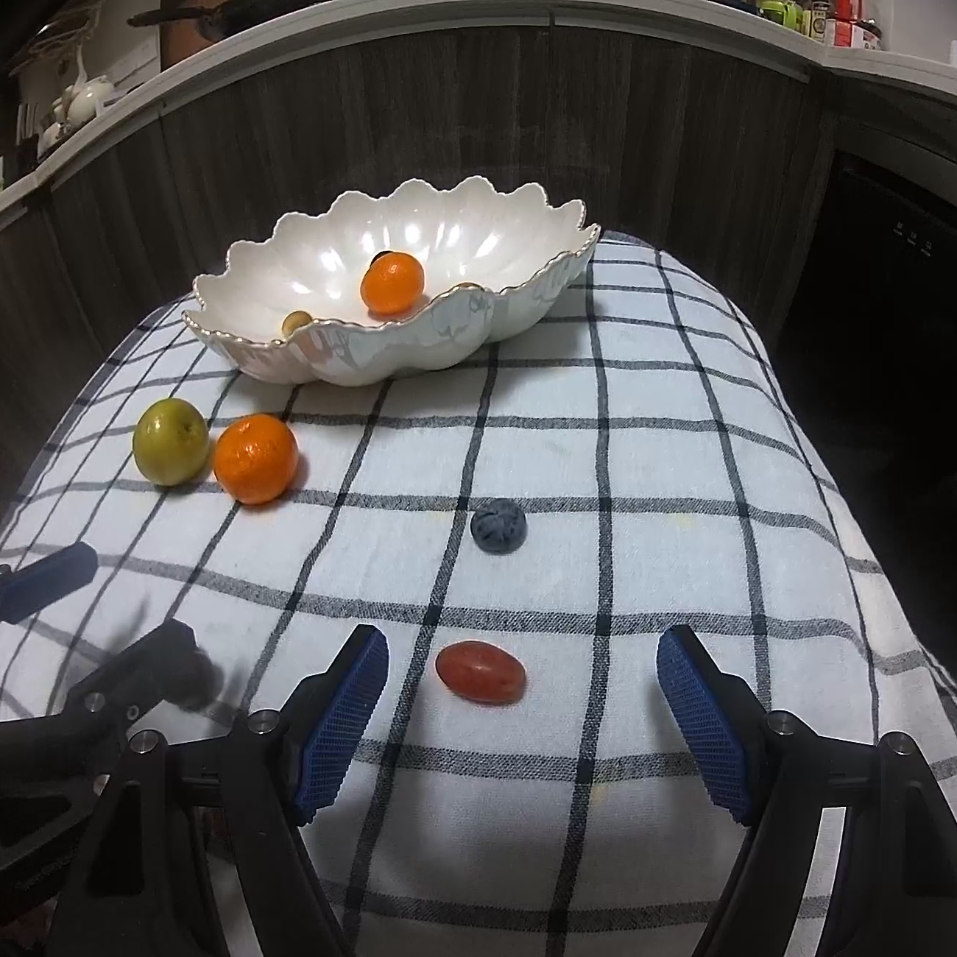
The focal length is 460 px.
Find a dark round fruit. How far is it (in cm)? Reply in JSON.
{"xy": [498, 523], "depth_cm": 17.5}
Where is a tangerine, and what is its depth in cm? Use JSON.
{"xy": [257, 456], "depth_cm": 17.9}
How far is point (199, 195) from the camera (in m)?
0.449
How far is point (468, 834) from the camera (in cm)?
11.4
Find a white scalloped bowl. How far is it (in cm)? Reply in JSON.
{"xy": [498, 257], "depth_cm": 33.0}
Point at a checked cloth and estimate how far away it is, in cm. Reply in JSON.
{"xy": [555, 822], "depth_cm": 11.6}
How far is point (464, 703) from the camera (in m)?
0.142
